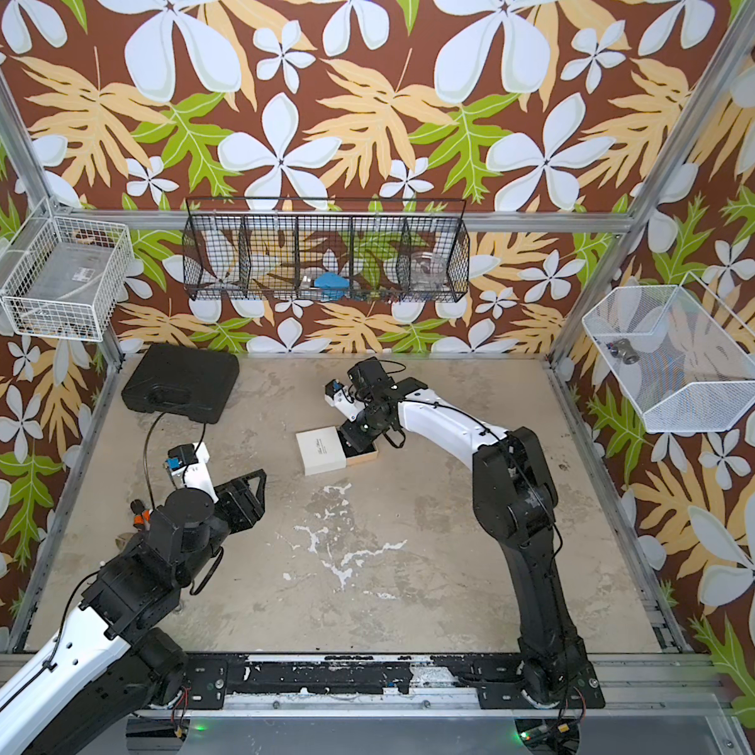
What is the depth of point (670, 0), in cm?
69.5
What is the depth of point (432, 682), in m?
0.764
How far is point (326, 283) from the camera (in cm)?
96.1
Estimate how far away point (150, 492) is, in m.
0.510
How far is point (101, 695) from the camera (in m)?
0.585
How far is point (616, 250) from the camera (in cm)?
99.9
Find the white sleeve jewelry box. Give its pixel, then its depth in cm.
(321, 449), 100.7 cm
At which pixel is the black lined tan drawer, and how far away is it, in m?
(369, 452), 1.008 m
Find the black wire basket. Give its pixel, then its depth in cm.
(268, 248), 99.6 cm
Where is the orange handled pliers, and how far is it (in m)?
(139, 514), 0.933 m
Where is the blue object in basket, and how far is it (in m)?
(332, 285), 0.956 m
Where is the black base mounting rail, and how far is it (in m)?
(497, 682), 0.757 m
